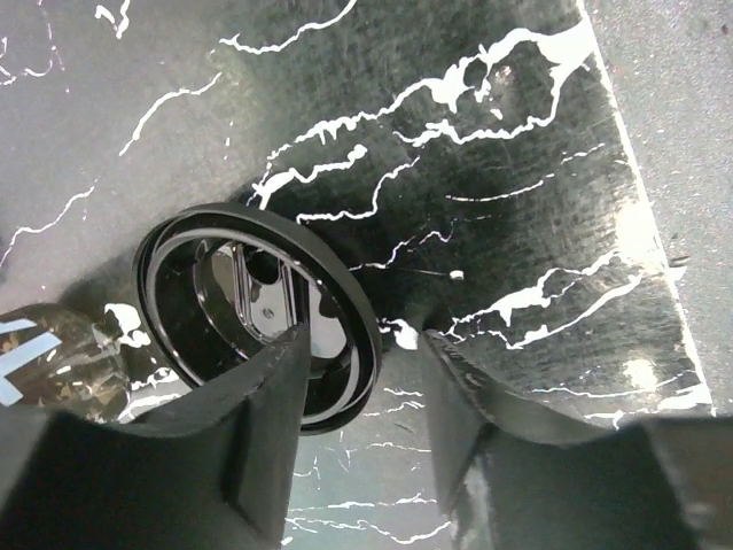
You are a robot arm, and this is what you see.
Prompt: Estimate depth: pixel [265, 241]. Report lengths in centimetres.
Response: 12.3 cm.

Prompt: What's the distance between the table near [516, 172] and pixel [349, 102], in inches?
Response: 2.0 in.

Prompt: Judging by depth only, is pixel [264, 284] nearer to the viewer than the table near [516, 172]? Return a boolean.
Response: False

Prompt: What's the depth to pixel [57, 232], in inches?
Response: 7.5 in.

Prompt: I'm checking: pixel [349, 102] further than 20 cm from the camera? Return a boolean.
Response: False

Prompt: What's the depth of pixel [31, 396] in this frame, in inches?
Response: 6.4 in.

